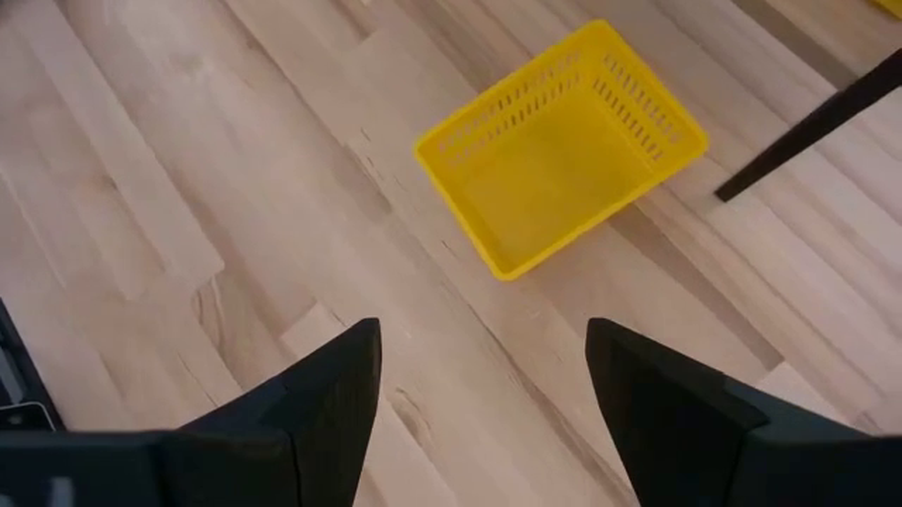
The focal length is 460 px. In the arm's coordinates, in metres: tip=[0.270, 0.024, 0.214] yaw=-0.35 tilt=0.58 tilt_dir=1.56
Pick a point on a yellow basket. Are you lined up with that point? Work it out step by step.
Yellow basket: at (578, 133)
Going straight down, the gripper lands at: (529, 340)
Gap right in the picture ≈ 0.042 m
Gap up in the picture ≈ 0.155 m
Picture right, in the arm's axes = (cos(yaw), sin(yaw)) = (cos(-0.35), sin(-0.35)) = (0.939, -0.343)
Picture up, in the arm's axes = (-sin(yaw), cos(yaw)) = (0.343, 0.939)
Move = gap right * picture right + gap up * picture up = 0.042 * (0.939, -0.343) + 0.155 * (0.343, 0.939) = (0.093, 0.131) m
Target = tip + move = (0.270, 0.024) + (0.093, 0.131) = (0.363, 0.155) m
Length of the move = sqrt(0.093^2 + 0.131^2) = 0.161 m
Lined up (within 0.02 m)? 0.161 >= 0.02, so no
